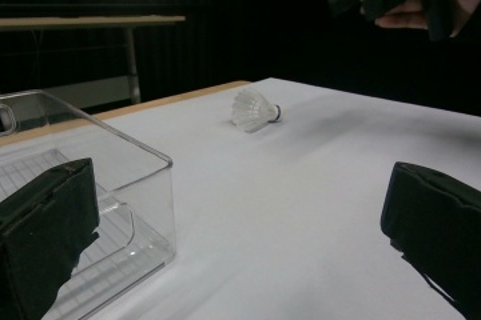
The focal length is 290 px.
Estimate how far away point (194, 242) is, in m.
0.227
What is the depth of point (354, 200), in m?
0.278
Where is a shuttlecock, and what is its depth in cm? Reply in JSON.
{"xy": [257, 112], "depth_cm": 43.9}
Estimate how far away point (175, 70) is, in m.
2.328
